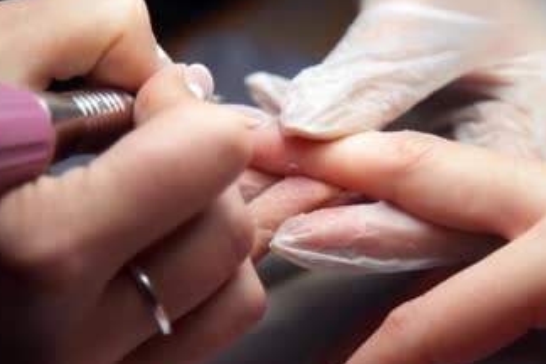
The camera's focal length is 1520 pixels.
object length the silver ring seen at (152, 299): 0.7 inches
